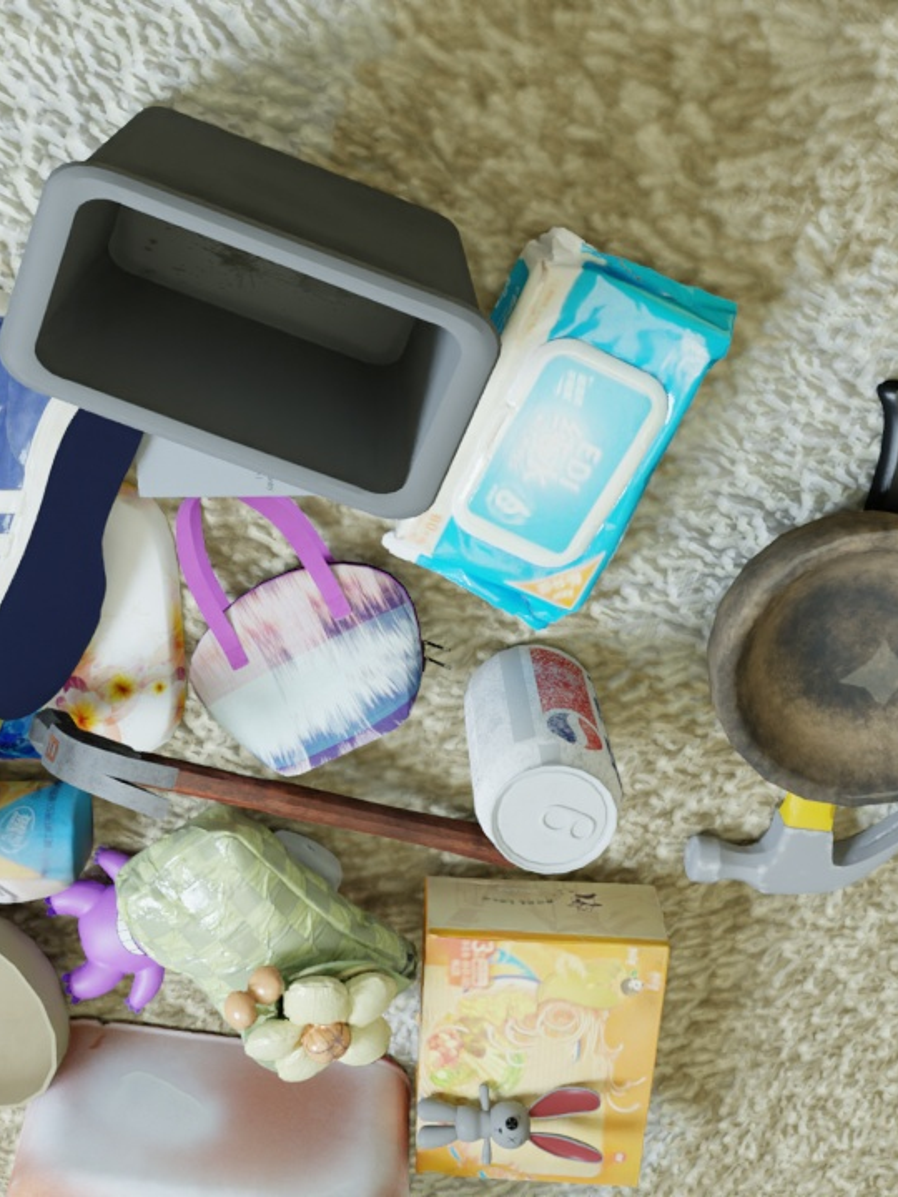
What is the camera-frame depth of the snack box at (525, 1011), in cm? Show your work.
Edge pixels: (541, 879), (541, 1180)
Physical size parallel to the image plane ≈ 19.1 cm
Size in pixels = 1180 − 879 = 301 px
Focal length ≈ 1530 px
Distance from the camera = focal length × physical size ÷ size in pixels = 1530 × 19.1 ÷ 301 = 97.1 cm
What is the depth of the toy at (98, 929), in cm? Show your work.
Edge pixels: (96, 852), (144, 1006)
Physical size parallel to the image plane ≈ 10.3 cm
Size in pixels = √((144 − 96)² + (1006 − 852)²) = 161 px
Distance from the camera = focal length × physical size ÷ size in pixels = 1530 × 10.3 ÷ 161 = 97.9 cm
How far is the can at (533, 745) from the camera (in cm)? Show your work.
Edge pixels: (531, 644), (556, 873)
Physical size parallel to the image plane ≈ 12.9 cm
Size in pixels = √((556 − 531)² + (873 − 644)²) = 230 px
Distance from the camera = focal length × physical size ÷ size in pixels = 1530 × 12.9 ÷ 230 = 85.8 cm
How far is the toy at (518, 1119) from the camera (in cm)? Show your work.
Edge pixels: (416, 1106), (597, 1108)
Physical size parallel to the image plane ≈ 11.0 cm
Size in pixels = √((597 − 416)² + (1108 − 1106)²) = 181 px
Distance from the camera = focal length × physical size ÷ size in pixels = 1530 × 11.0 ÷ 181 = 93.0 cm
